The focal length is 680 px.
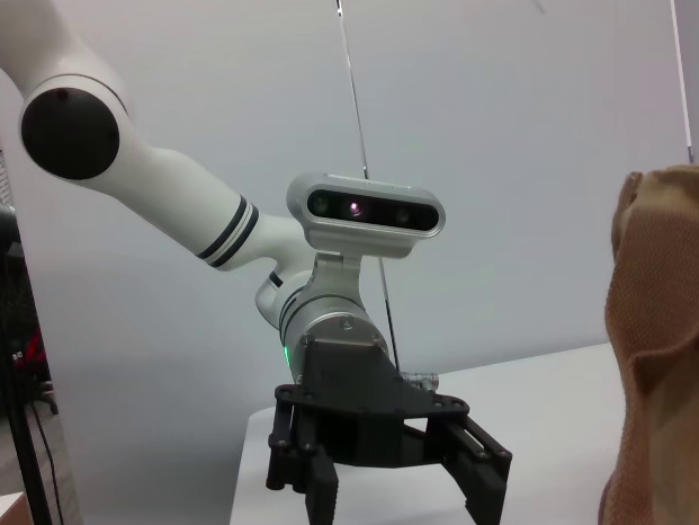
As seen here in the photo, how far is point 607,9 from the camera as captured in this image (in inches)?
32.70

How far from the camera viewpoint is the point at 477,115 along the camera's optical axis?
83.6 centimetres

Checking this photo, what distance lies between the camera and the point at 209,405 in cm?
82.6

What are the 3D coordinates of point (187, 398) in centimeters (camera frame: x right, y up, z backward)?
(-19.4, -16.3, -82.3)

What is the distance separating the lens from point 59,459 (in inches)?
86.36

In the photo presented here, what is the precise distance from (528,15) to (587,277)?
32.8 centimetres

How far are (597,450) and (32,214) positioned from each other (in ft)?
2.12

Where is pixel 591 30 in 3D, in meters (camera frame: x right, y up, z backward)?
(0.294, 0.281, -0.832)

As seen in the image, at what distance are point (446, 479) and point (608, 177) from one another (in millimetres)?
477

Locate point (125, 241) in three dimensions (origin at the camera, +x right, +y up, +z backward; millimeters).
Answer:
(-261, 24, -802)

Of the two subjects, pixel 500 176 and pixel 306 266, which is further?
pixel 500 176

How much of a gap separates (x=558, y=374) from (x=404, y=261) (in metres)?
0.23

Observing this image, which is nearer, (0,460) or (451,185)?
(451,185)

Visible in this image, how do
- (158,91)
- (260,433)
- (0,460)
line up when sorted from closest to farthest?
(260,433) < (158,91) < (0,460)

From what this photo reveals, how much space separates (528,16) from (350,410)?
0.66 metres

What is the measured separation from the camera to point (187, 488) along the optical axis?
0.83 m

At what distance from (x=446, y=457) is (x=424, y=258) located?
0.50 m

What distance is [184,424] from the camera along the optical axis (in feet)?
2.71

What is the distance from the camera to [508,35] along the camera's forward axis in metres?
0.83

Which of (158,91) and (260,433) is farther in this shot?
(158,91)

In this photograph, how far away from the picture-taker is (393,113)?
0.83 metres

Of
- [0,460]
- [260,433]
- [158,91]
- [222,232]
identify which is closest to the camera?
[222,232]

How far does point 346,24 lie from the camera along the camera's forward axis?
82.3 centimetres
